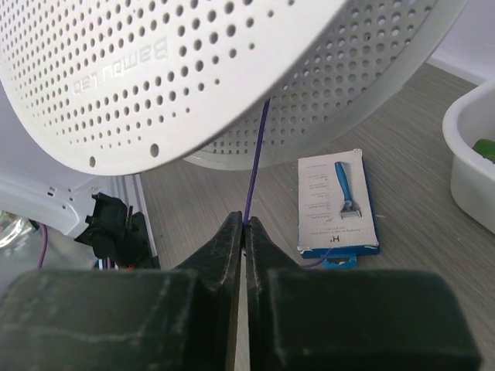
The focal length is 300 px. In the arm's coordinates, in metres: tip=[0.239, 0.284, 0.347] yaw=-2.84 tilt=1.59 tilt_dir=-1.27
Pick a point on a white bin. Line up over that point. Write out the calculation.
White bin: pixel (469, 117)
Spot straight below the gripper: (327, 361)
Offset right in the image ≈ 0.243 m
Offset up in the image ≈ 0.247 m
Image right, in the arm's axes = (cos(yaw), sin(yaw)) = (cos(-2.84), sin(-2.84)) = (-0.955, -0.297)
Image up, in the arm's axes = (-sin(yaw), cos(yaw)) = (0.297, -0.955)
Move = offset right * image right + offset up * image up = 0.243 * (-0.955, -0.297) + 0.247 * (0.297, -0.955) = (-0.159, -0.308) m
New position = tip + move = (0.239, 0.284) + (-0.159, -0.308) = (0.080, -0.024) m
Length of the move = sqrt((-0.159)^2 + (-0.308)^2) = 0.347 m
Lined up already (within 0.02 m)? 0.347 >= 0.02, so no
